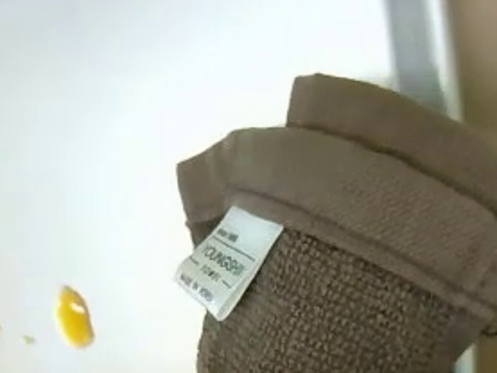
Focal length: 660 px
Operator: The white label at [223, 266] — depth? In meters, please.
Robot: 0.120 m
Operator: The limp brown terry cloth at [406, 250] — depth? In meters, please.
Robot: 0.107 m
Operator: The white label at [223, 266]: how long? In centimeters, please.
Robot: 1.9 cm
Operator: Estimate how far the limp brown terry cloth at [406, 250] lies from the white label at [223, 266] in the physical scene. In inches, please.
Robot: 1.3 in
